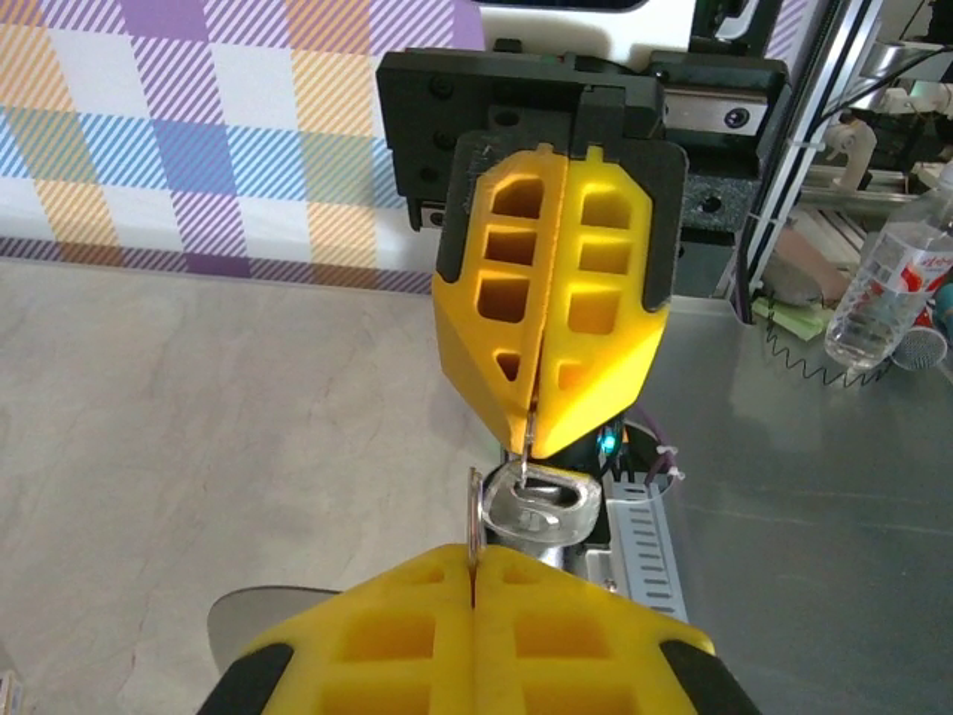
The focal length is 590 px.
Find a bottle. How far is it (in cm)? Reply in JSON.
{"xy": [904, 267], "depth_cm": 58.3}
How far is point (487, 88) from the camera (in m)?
0.141
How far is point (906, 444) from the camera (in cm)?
57.8
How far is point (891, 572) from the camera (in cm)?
46.4
